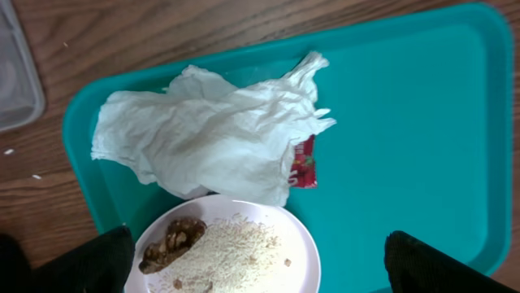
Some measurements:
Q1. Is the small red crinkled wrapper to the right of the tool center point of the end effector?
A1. Yes

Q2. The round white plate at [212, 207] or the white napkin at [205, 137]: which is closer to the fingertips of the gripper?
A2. The white napkin

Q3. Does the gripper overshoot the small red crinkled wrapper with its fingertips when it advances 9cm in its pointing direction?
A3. No

